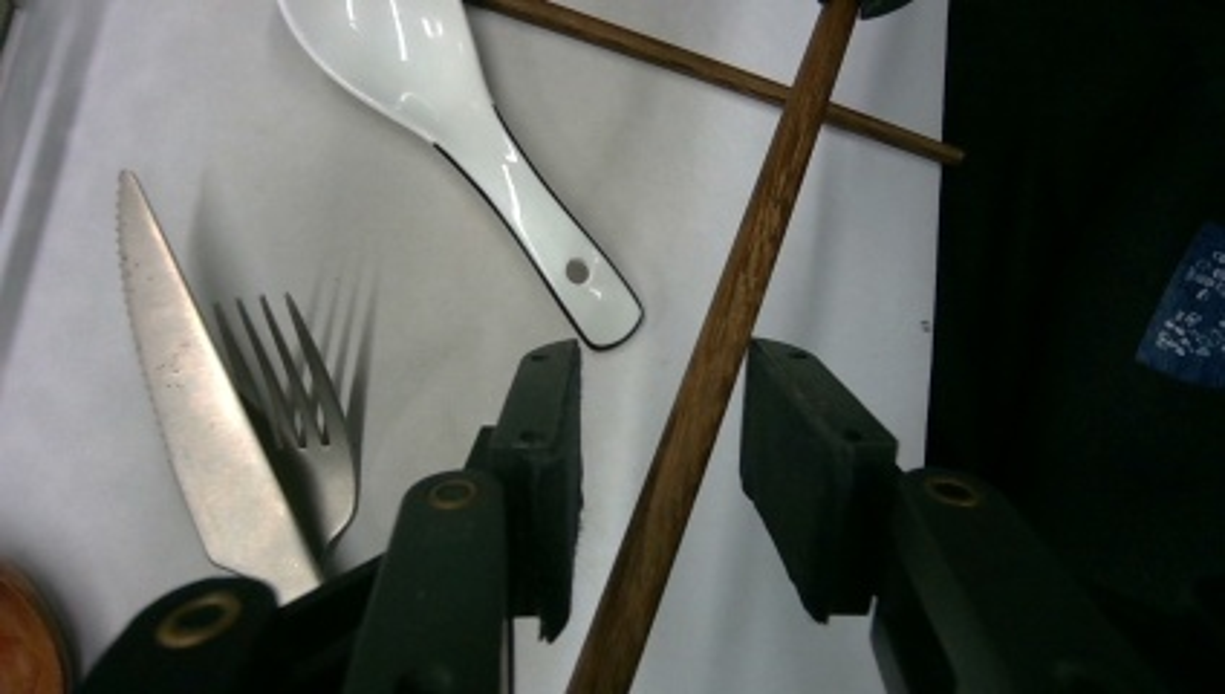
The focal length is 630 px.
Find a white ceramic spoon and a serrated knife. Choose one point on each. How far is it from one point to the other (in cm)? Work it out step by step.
White ceramic spoon: at (460, 131), depth ≈ 16.5 cm
Serrated knife: at (180, 391), depth ≈ 14.6 cm
Difference in the image plane ≈ 9.1 cm
Depth difference = 16.5 − 14.6 = 1.9 cm
Total distance = √(difference in the image plane² + depth difference²) = √(9.1² + 1.9²) = 9.3 cm
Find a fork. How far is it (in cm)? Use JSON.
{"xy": [310, 420], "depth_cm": 16.0}
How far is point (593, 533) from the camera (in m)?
0.155
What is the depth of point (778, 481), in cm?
9.0
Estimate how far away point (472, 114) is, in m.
0.167
